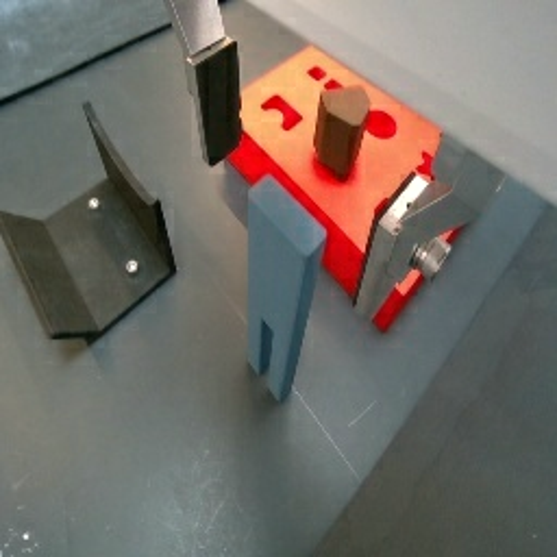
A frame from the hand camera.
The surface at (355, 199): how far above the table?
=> around 5.0 centimeters
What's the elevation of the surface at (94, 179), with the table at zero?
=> around 0.0 centimeters
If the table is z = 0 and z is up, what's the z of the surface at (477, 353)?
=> around 2.3 centimeters
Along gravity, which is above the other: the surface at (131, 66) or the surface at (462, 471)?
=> the surface at (462, 471)
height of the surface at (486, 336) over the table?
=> around 2.2 centimeters
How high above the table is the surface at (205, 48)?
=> around 20.3 centimeters
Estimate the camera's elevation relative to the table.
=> around 27.2 centimeters
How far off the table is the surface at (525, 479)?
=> around 7.2 centimeters
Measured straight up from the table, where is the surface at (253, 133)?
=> around 5.0 centimeters
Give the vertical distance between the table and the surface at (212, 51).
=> around 20.2 centimeters
